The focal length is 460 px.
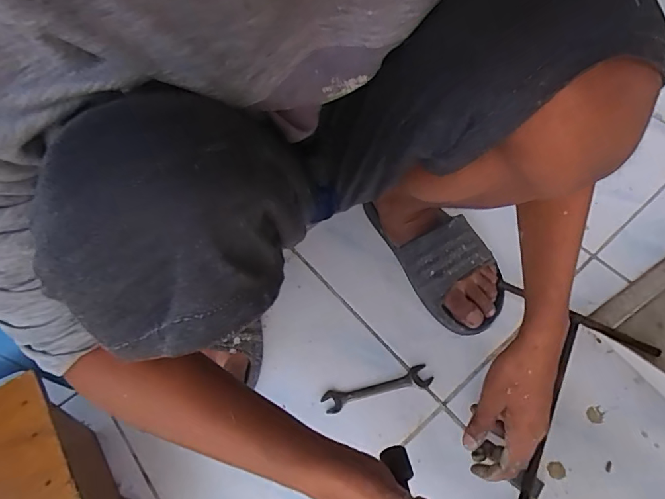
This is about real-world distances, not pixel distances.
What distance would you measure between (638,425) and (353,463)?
1.211ft

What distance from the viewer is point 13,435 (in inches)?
16.30

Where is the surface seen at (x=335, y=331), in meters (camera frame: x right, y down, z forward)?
(0.005, 0.105, 0.580)

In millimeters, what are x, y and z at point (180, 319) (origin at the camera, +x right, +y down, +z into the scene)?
(-63, 30, 193)

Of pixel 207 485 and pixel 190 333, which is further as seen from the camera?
pixel 207 485

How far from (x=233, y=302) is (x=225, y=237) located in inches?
1.11

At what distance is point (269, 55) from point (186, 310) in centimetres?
16.4

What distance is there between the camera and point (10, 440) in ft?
1.35

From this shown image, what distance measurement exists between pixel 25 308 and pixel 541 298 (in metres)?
0.41

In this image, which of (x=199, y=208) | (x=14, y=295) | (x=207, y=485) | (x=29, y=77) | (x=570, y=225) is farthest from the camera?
(x=207, y=485)

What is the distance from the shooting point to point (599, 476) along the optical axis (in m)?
0.47

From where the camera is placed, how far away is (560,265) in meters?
0.41

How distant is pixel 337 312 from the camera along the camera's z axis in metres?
0.59

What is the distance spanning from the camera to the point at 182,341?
19.5cm

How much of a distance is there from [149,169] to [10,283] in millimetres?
182

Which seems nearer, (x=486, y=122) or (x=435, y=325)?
(x=486, y=122)

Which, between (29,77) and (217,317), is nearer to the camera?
(217,317)

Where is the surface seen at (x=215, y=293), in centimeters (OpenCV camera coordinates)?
(-4.9, 1.8, 19.2)

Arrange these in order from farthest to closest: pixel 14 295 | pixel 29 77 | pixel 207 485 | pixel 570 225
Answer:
pixel 207 485
pixel 570 225
pixel 14 295
pixel 29 77

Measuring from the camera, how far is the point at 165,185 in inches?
7.15

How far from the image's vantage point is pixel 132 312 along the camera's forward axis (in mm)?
193

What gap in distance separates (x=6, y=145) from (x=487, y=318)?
494 millimetres

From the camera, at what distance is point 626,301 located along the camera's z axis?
1.845 ft
